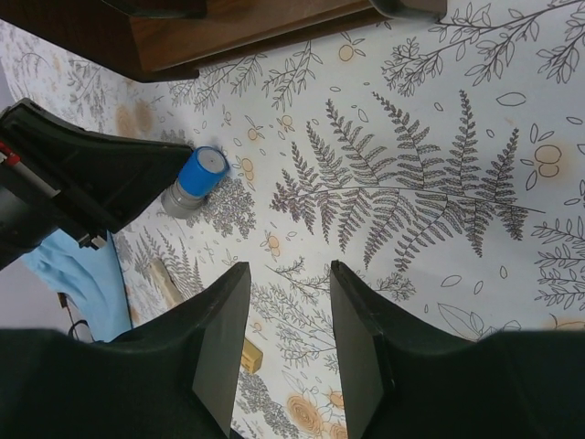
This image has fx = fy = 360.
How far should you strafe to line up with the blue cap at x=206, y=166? Left 6.3 centimeters
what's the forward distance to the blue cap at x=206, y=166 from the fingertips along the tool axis 12.0 centimeters
